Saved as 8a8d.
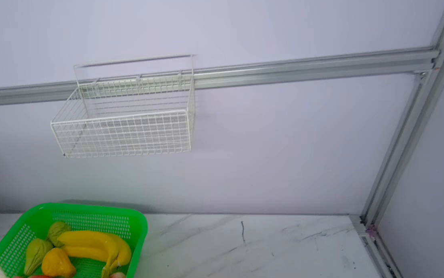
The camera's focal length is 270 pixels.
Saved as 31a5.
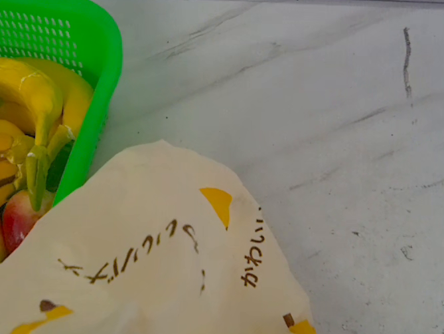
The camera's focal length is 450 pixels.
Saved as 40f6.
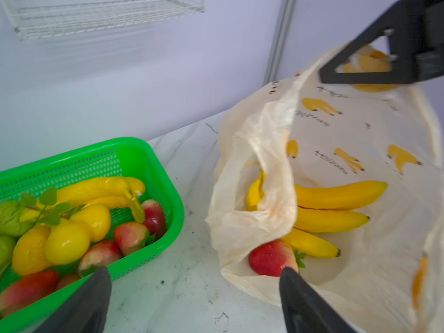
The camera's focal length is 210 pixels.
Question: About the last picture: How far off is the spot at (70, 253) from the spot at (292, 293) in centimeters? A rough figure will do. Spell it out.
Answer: Thirty-three centimetres.

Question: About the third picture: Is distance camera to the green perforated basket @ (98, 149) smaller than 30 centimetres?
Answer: Nope.

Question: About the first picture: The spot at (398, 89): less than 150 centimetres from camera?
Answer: Yep.

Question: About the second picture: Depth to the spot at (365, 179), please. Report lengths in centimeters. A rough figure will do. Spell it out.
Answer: Forty centimetres.

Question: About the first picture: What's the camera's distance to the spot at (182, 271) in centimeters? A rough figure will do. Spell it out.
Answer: Sixty-four centimetres.

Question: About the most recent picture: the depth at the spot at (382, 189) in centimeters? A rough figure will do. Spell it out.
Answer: Thirty-six centimetres.

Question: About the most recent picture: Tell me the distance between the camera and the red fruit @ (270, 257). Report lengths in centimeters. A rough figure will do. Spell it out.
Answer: Thirty-five centimetres.

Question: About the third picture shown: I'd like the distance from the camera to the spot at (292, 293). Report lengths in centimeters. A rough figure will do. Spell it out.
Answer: Nine centimetres.

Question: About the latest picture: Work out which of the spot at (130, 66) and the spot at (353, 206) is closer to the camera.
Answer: The spot at (353, 206).

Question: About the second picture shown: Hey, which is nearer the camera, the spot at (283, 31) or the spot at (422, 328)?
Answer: The spot at (422, 328).

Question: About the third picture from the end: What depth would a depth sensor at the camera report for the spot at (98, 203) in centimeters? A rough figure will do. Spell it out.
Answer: Seventy-eight centimetres.

